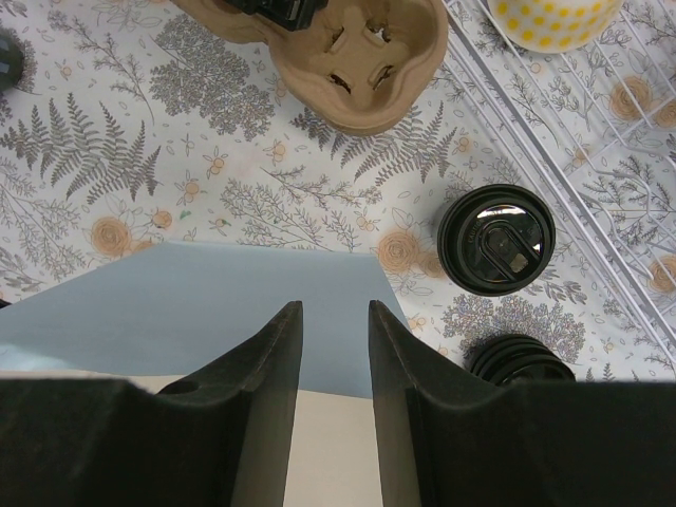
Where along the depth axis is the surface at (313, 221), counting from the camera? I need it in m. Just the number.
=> 0.415
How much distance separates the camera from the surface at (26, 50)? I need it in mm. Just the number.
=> 385
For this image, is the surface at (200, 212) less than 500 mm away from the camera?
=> Yep
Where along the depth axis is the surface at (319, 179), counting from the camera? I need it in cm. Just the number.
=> 40.7
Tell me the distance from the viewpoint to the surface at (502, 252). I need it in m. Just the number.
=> 0.314
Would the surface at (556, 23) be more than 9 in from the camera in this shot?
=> Yep
